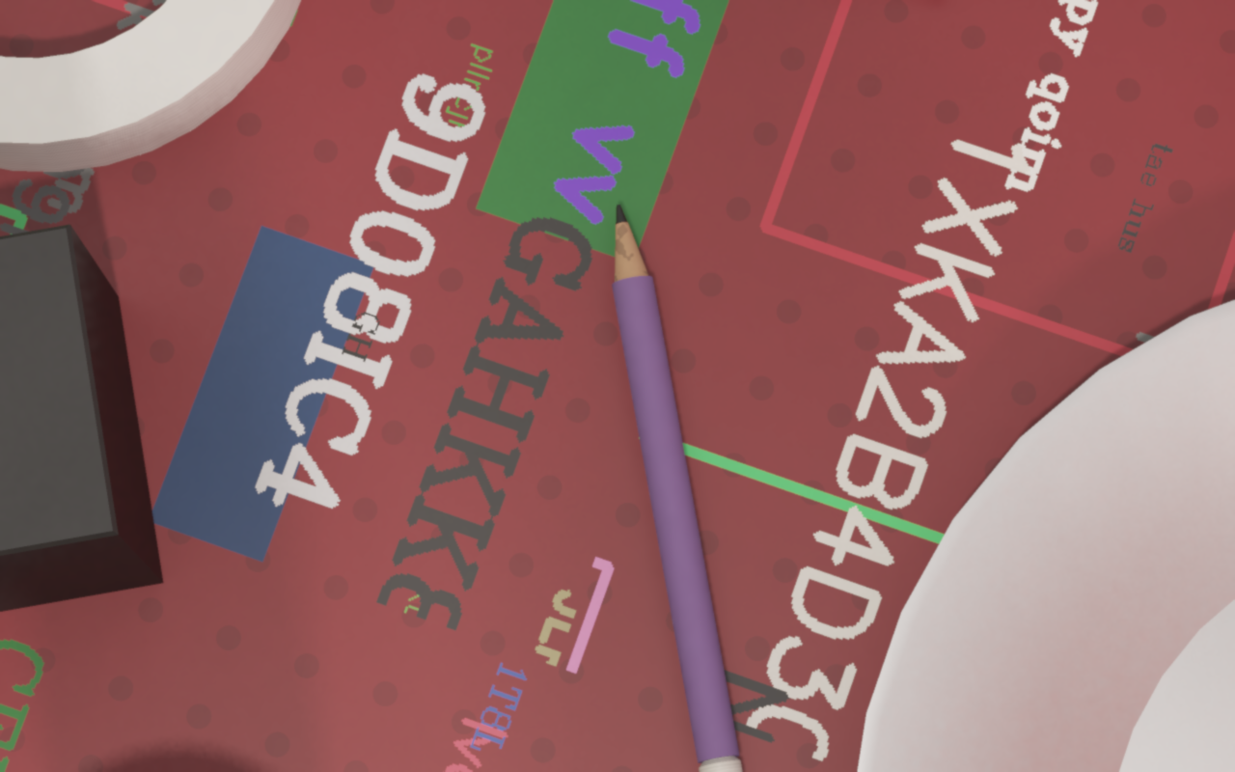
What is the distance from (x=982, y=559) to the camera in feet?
2.55

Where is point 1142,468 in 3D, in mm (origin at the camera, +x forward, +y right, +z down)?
(785, 103, 16)

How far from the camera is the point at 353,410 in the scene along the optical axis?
80.4 centimetres

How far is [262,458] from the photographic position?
0.80 metres

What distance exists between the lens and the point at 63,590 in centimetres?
78.4

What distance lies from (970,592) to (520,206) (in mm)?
122

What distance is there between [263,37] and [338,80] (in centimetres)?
2.0

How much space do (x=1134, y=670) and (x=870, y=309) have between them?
0.09 metres

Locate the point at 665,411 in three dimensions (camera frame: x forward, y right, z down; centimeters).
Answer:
(79.5, 1.0, 0.5)

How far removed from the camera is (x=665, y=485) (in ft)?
2.60

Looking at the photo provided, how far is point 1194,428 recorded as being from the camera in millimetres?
786

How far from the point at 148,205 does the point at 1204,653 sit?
0.758 ft

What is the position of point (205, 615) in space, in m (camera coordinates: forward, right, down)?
(0.797, -0.082, 0.046)

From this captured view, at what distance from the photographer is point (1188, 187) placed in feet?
2.66

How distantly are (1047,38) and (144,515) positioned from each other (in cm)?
20.8

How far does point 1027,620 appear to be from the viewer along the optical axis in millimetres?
780

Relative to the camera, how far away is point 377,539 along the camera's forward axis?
799mm
